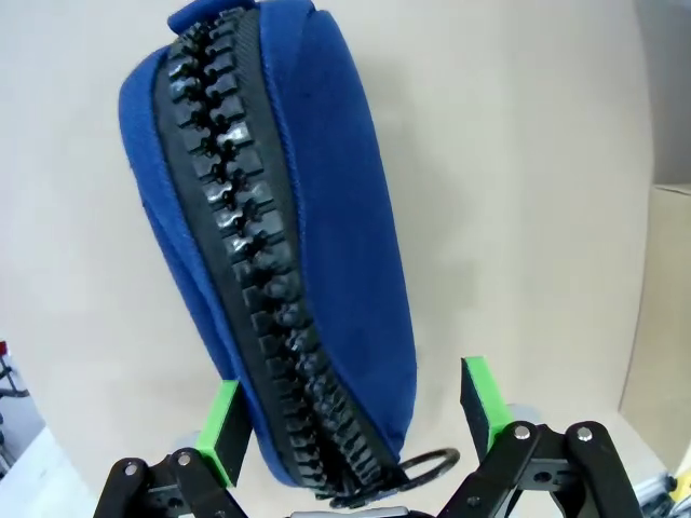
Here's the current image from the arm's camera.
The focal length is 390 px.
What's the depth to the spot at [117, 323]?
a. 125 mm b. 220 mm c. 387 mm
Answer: b. 220 mm
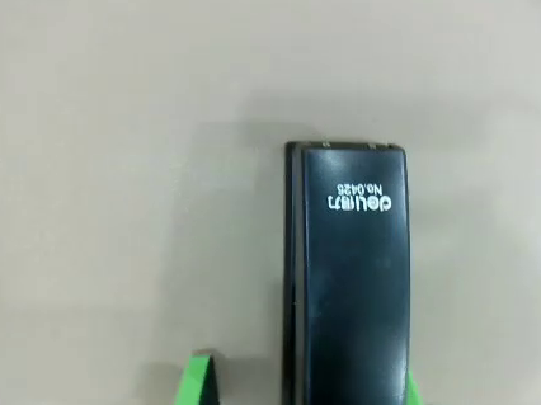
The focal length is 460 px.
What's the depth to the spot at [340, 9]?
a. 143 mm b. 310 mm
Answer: a. 143 mm
